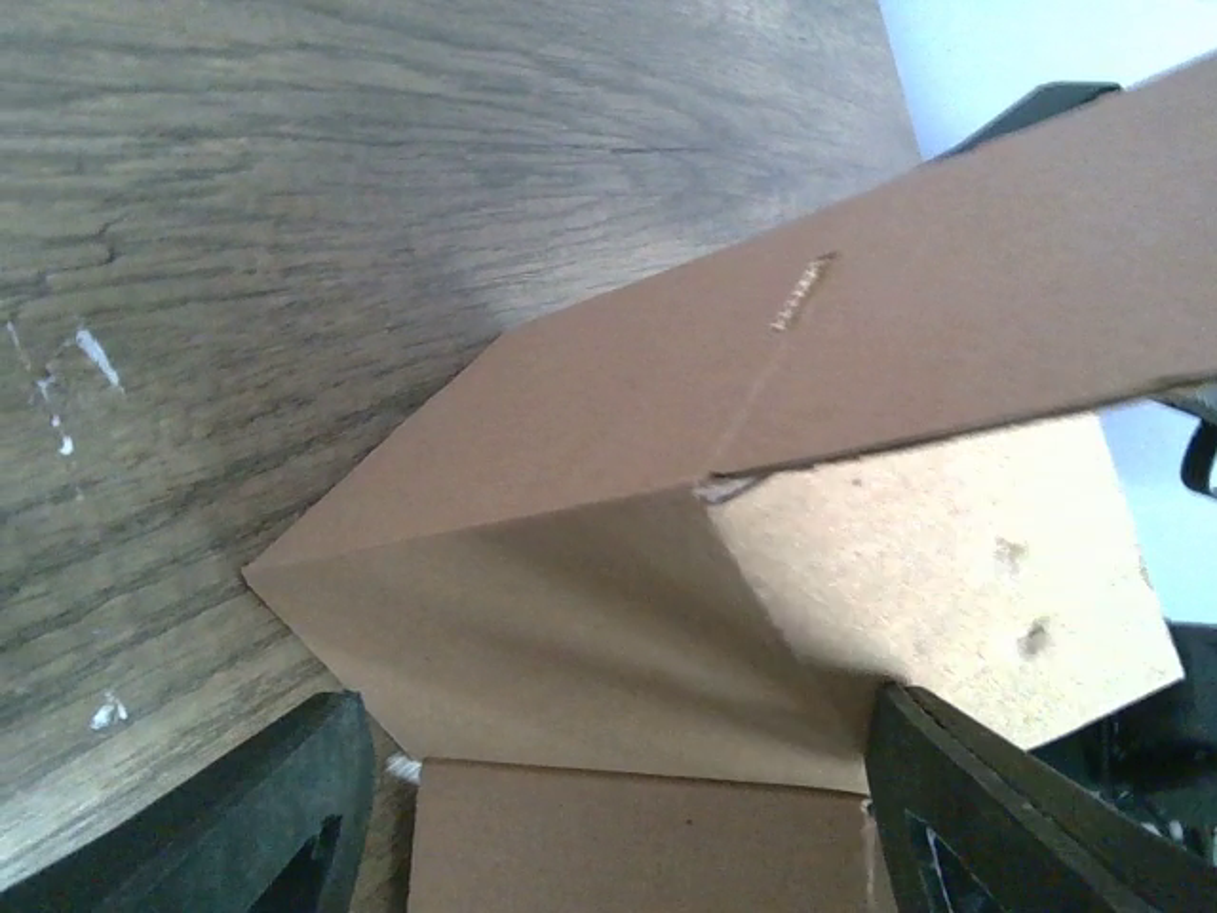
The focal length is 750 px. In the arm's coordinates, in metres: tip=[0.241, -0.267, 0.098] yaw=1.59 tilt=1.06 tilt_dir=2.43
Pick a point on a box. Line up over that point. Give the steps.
Box: pixel (508, 837)
Spot straight below the gripper: (287, 714)
Gap right in the image ≈ 0.031 m
Gap up in the image ≈ -0.024 m
Image right, in the arm's axes = (cos(yaw), sin(yaw)) = (cos(1.59), sin(1.59)) = (-0.019, 1.000)
Image up, in the arm's axes = (-sin(yaw), cos(yaw)) = (-1.000, -0.019)
Move = gap right · image right + gap up · image up = 0.031 · (-0.019, 1.000) + (-0.024) · (-1.000, -0.019) = (0.023, 0.031) m
Target = tip + move = (0.241, -0.267) + (0.023, 0.031) = (0.264, -0.236) m
Distance to move = √(0.023² + 0.031²) = 0.039 m
Lined up to begin with (within 0.02 m)? 0.039 ≥ 0.02, so no
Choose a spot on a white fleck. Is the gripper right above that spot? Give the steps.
White fleck: pixel (86, 341)
Spot straight below the gripper: (287, 714)
Gap right in the image ≈ -0.046 m
Gap up in the image ≈ 0.067 m
Image right, in the arm's axes = (cos(yaw), sin(yaw)) = (cos(1.59), sin(1.59)) = (-0.019, 1.000)
Image up, in the arm's axes = (-sin(yaw), cos(yaw)) = (-1.000, -0.019)
Move = gap right · image right + gap up · image up = -0.046 · (-0.019, 1.000) + 0.067 · (-1.000, -0.019) = (-0.066, -0.047) m
Target = tip + move = (0.241, -0.267) + (-0.066, -0.047) = (0.175, -0.314) m
Distance to move = √((-0.066)² + (-0.047)²) = 0.081 m
Lined up (within 0.02 m)? 0.081 ≥ 0.02, so no
